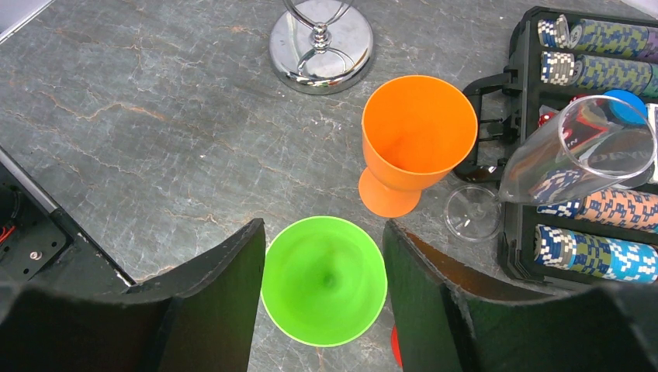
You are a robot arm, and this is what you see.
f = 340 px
Input: In this image, should the gripper shift left or right to widen the gap between itself and the orange cup seen at (419, 122)?
Output: left
Input: Camera directions only: what left/right, up/down and forward/back move takes the orange cup seen at (419, 122) to the green cup seen at (323, 294)? (in centimeters) A rough figure will do.
Output: 9 to the left, then 16 down, then 0 back
